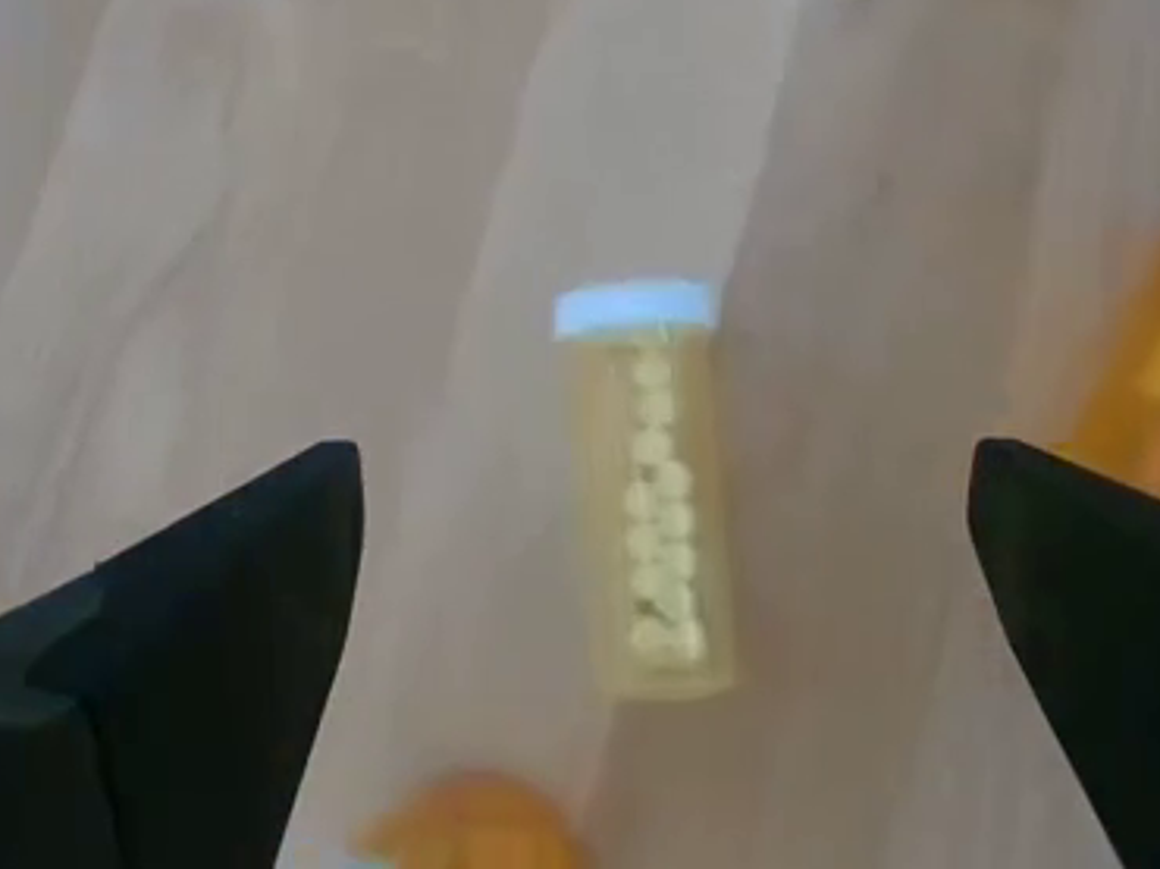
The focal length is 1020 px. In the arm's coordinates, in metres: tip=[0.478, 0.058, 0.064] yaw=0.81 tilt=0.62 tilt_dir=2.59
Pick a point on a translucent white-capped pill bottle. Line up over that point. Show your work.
Translucent white-capped pill bottle: pixel (638, 324)
Going straight down, the gripper lands at: (697, 521)
Error right in the image ≈ -0.008 m
Error up in the image ≈ 0.028 m
Image right, in the arm's axes = (cos(yaw), sin(yaw)) = (cos(0.81), sin(0.81)) = (0.689, 0.724)
Image up, in the arm's axes = (-sin(yaw), cos(yaw)) = (-0.724, 0.689)
Move = error right · image right + error up · image up = -0.008 · (0.689, 0.724) + 0.028 · (-0.724, 0.689) = (-0.026, 0.013) m
Target = tip + move = (0.478, 0.058) + (-0.026, 0.013) = (0.452, 0.071) m
Length of the move = √((-0.026)² + 0.013²) = 0.029 m
Lined up to begin with (within 0.02 m)? 0.029 ≥ 0.02, so no
